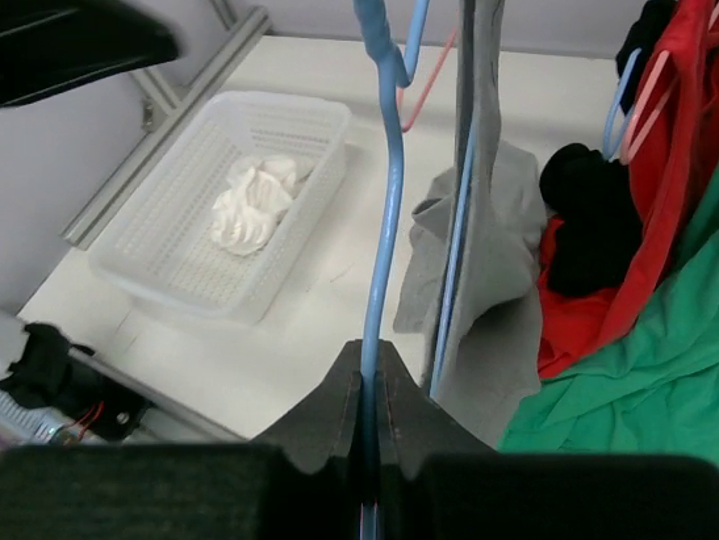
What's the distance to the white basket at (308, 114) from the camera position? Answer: About 0.749 m.
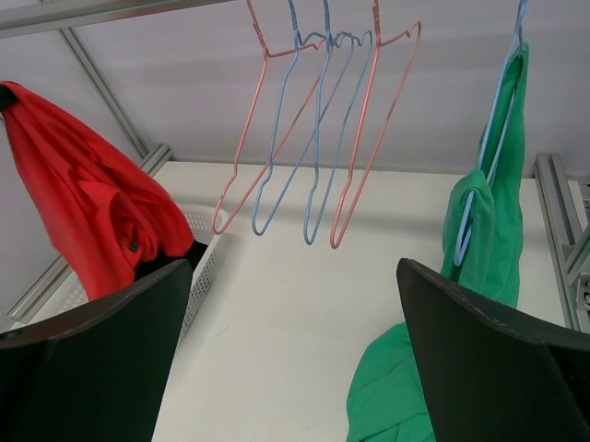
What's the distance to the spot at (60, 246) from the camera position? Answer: About 0.485 m.
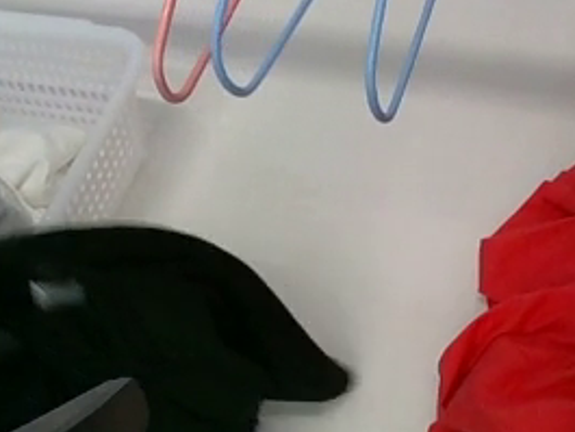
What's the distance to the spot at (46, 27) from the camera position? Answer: About 0.695 m.
